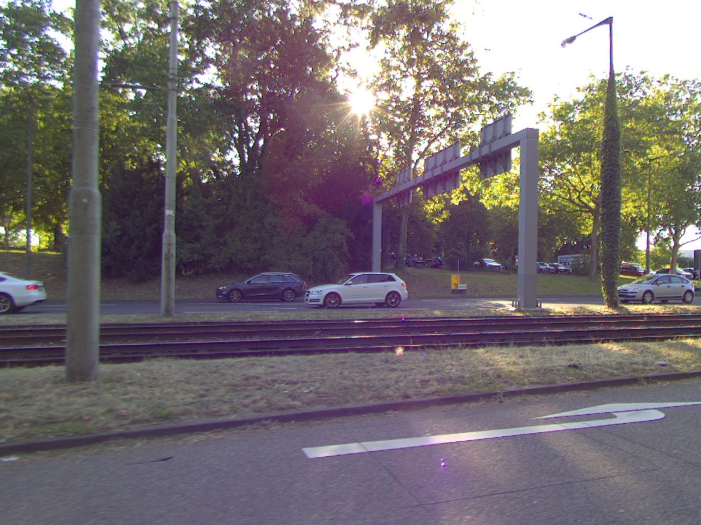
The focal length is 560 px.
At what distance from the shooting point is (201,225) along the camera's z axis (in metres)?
34.0

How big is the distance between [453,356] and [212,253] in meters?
28.0

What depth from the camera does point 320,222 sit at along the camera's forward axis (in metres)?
36.6

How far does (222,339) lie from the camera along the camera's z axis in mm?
10352

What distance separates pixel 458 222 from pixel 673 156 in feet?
77.2

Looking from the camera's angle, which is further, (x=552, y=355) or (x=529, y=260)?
(x=529, y=260)

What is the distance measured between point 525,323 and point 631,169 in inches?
1136

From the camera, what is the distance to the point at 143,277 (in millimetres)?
33040

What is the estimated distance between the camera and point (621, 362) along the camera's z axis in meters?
7.28

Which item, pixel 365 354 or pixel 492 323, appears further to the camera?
pixel 492 323

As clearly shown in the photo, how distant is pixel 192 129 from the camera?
32744 mm

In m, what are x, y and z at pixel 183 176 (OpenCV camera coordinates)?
(-9.97, -4.97, 34.64)

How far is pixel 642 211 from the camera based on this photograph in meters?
45.4

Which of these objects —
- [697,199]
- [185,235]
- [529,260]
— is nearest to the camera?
[529,260]

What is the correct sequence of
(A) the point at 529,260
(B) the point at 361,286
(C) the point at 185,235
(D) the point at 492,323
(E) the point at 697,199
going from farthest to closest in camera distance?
(E) the point at 697,199
(C) the point at 185,235
(B) the point at 361,286
(A) the point at 529,260
(D) the point at 492,323

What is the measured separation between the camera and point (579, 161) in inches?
1492

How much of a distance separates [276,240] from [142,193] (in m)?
8.54

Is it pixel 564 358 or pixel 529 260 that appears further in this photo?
pixel 529 260

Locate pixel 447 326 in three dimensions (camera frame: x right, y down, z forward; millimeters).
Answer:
(2057, 1305, 11661)

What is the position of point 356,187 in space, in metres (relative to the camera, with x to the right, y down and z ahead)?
(0.49, -5.04, 39.66)

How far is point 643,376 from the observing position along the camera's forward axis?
688cm

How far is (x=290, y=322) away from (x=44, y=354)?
17.4ft

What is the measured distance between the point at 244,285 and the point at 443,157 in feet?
37.7
